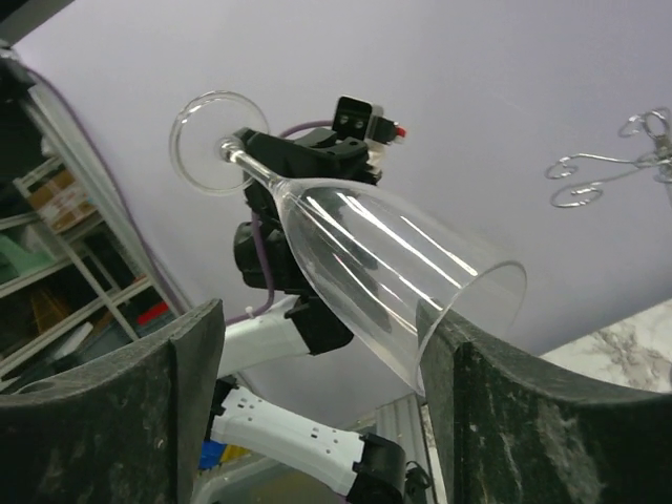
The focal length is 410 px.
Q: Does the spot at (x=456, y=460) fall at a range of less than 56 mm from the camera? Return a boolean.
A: false
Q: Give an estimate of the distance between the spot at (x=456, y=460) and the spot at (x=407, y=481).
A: 618 mm
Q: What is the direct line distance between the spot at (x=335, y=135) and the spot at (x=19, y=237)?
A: 2566 mm
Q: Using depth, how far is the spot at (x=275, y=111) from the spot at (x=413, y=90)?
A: 227 mm
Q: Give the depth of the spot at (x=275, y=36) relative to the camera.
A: 650 mm
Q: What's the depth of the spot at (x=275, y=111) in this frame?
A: 686 mm
